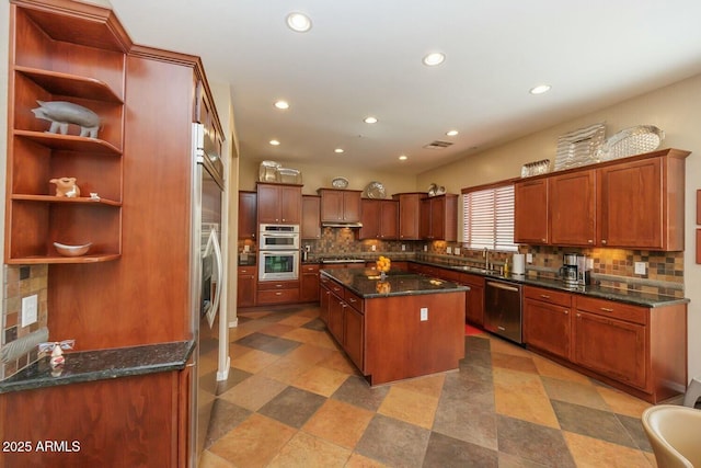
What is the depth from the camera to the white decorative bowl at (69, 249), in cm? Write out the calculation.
Edge pixels: (53, 246), (90, 247)
Real span parallel to the image plane ≈ 17.0 cm
Apparent span = √((90 − 53)² + (247 − 246)²) = 37 px
Focal length ≈ 280 px
Distance = focal length × real span ÷ apparent span = 280 × 17.0 ÷ 37 = 128.6 cm
